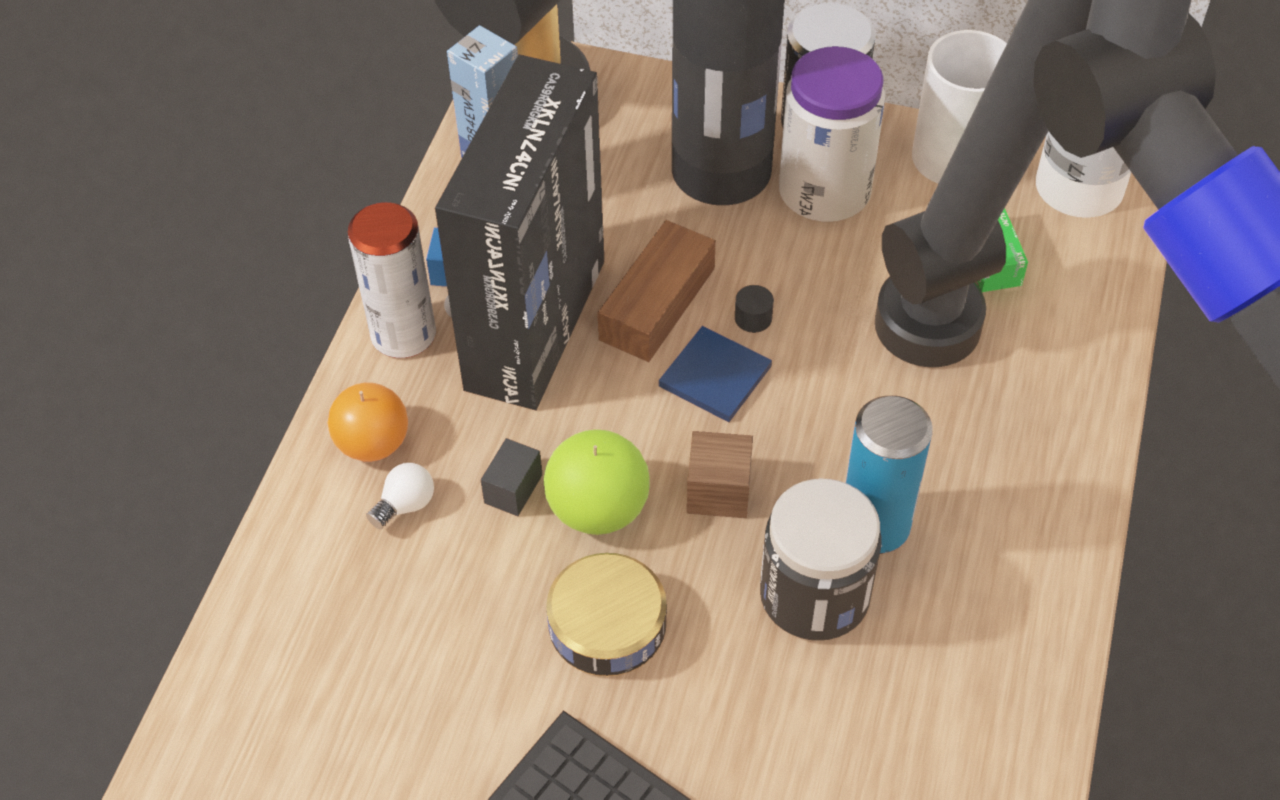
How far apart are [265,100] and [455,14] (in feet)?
4.803

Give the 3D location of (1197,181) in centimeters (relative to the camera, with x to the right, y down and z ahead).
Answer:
(29.4, -11.5, 90.5)

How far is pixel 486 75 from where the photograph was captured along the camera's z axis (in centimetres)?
132.2

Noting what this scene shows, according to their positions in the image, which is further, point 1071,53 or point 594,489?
point 594,489

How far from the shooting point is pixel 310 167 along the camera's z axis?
271.7cm

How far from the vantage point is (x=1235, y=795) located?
6.840 ft

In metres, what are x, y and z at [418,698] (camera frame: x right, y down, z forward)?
(-0.155, 0.210, 1.202)

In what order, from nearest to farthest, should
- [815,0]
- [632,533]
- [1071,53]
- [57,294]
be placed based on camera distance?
[1071,53] → [632,533] → [815,0] → [57,294]

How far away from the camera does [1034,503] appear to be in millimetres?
1292

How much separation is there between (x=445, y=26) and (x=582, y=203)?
168.5 cm

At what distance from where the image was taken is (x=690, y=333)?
4.564 ft

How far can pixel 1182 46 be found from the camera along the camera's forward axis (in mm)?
909

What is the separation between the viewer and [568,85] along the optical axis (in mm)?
1253

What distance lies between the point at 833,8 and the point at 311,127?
149.0 cm

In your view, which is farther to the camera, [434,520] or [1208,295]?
[434,520]

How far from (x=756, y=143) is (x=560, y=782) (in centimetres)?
56.5

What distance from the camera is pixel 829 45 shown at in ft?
4.690
